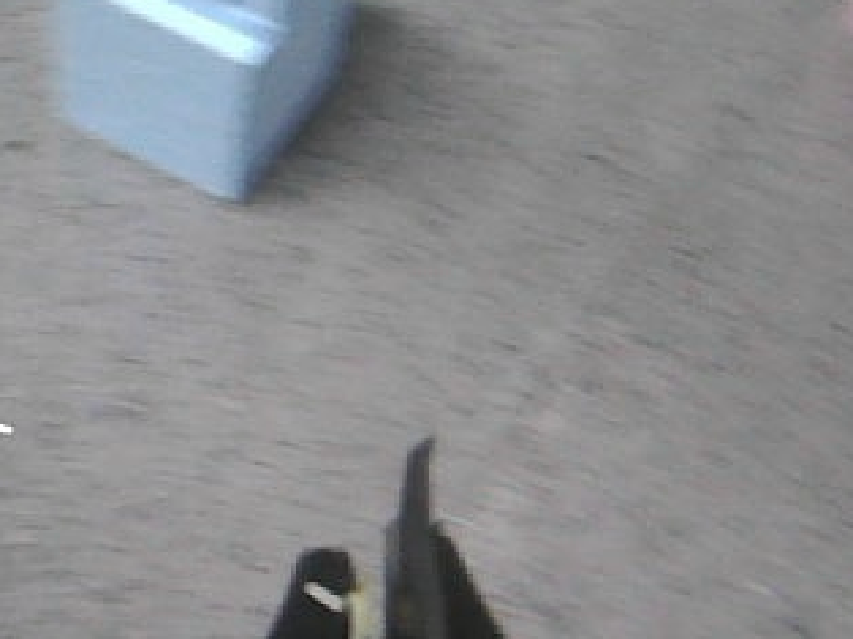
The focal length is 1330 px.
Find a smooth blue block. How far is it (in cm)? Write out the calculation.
Position in the image: (205, 96)
Endpoints: (57, 64), (315, 104)
Apparent size = sqrt((315 - 57)^2 + (104 - 64)^2) = 261 px
Physical size: about 7.6 cm
Distance from the camera = focal length * physical size / apparent size = 1330 * 7.6 / 261 = 38.7 cm
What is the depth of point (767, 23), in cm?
45.9
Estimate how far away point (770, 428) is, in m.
0.364
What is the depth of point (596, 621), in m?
0.324
